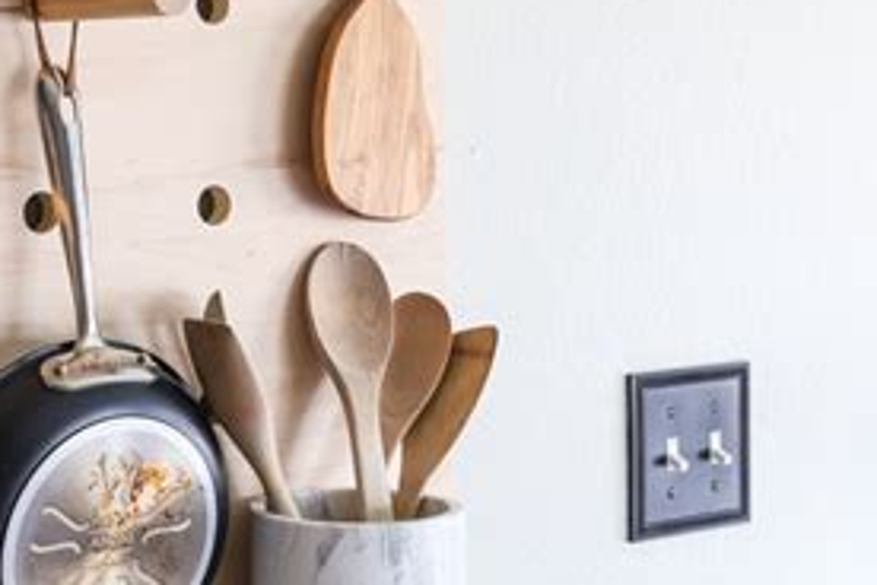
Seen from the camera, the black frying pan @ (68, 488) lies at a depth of 201 centimetres.
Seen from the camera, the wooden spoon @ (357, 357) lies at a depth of 212 centimetres.
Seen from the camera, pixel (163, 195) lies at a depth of 211 centimetres.
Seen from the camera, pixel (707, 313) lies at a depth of 240 centimetres.
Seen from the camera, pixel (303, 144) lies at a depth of 216 centimetres.
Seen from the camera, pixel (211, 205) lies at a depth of 213 centimetres.
